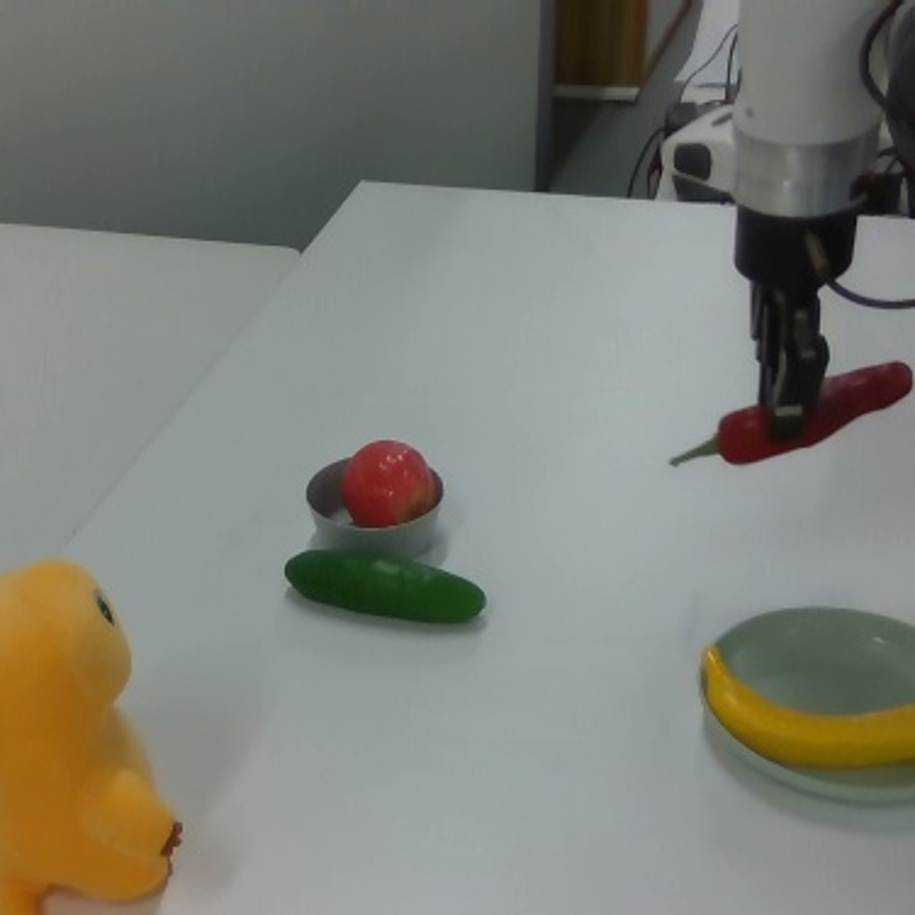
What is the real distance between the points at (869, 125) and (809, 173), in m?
0.05
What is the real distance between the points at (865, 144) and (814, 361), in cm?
13.7
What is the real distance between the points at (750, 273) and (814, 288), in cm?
4.1
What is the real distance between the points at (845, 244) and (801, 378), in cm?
8.8
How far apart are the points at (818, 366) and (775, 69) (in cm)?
19.6
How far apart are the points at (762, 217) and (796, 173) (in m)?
0.05
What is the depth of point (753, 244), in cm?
95.4
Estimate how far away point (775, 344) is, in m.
1.00
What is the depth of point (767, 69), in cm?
87.0
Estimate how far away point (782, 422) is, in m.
1.03
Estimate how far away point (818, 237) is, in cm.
93.4
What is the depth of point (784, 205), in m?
0.92
